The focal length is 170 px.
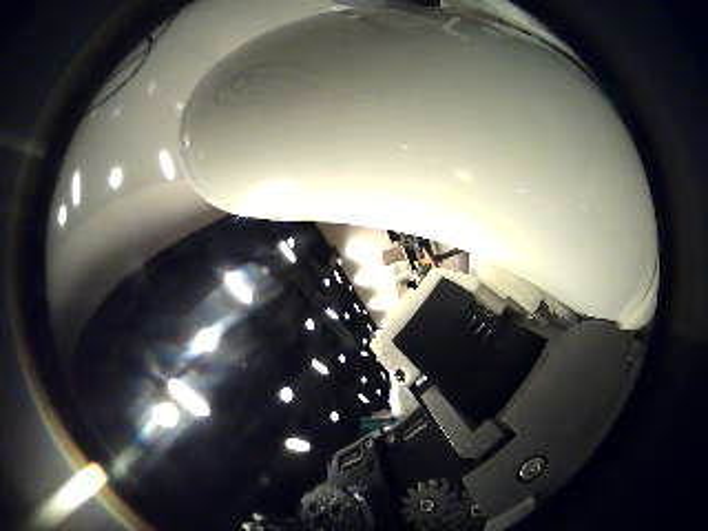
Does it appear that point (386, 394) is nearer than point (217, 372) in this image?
No

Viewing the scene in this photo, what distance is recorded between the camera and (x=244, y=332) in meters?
2.509

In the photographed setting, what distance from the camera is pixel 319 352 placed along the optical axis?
395.4cm

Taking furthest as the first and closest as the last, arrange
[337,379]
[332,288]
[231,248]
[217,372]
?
[332,288], [337,379], [231,248], [217,372]

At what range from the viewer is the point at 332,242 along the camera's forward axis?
247.13 inches

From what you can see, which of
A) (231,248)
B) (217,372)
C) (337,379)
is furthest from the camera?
(337,379)

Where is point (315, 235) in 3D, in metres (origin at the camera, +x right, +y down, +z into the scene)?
(-1.305, -0.924, 5.751)

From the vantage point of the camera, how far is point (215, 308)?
85.83 inches

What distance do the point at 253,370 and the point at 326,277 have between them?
3.520 metres

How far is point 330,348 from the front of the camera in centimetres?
438.0

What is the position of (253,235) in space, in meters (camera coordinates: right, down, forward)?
(-2.172, -0.579, 3.328)

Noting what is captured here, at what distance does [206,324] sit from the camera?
6.433ft

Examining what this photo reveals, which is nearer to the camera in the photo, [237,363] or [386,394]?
[237,363]

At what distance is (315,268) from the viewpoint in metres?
5.041

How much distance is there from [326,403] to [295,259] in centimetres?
384.1

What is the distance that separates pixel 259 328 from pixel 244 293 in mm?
742

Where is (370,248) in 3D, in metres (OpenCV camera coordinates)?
(0.643, -0.476, 6.028)

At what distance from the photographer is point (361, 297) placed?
7008 mm

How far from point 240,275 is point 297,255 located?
73.46 inches

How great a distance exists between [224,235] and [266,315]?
1.762 metres

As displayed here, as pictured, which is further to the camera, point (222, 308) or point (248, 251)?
point (248, 251)

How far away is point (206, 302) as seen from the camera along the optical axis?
207.5 centimetres

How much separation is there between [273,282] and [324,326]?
6.448ft
